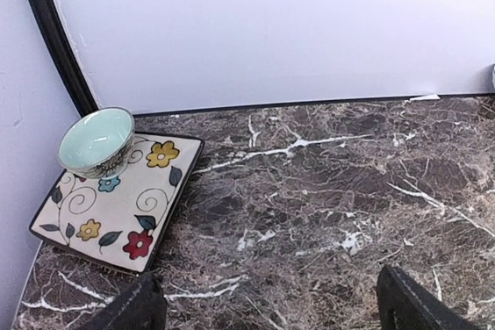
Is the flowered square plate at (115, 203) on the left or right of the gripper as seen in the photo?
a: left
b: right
a
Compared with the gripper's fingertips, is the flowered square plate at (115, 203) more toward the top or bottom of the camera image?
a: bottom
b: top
b
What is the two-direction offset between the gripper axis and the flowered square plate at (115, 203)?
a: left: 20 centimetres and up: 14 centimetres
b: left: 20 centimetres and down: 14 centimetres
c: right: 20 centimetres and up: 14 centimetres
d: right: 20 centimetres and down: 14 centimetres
b
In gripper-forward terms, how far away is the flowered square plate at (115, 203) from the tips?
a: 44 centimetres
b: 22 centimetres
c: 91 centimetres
b
